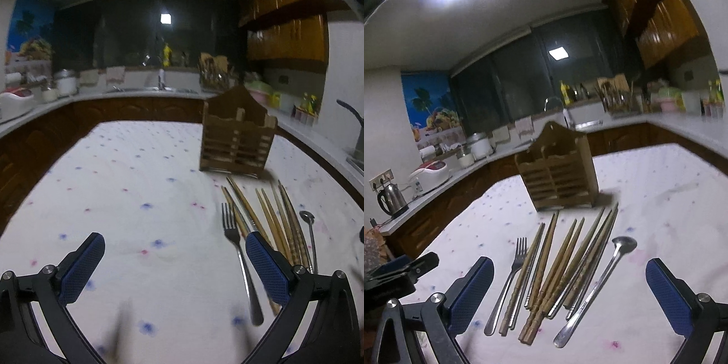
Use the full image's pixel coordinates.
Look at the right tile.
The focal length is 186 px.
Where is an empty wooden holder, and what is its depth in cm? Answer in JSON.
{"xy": [562, 172], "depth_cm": 35.6}
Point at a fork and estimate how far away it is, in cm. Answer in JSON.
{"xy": [518, 260], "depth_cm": 28.7}
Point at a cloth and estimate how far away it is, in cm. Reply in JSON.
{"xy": [700, 224], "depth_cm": 22.5}
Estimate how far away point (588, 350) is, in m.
0.14
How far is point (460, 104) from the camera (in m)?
1.98
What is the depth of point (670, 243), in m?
0.22
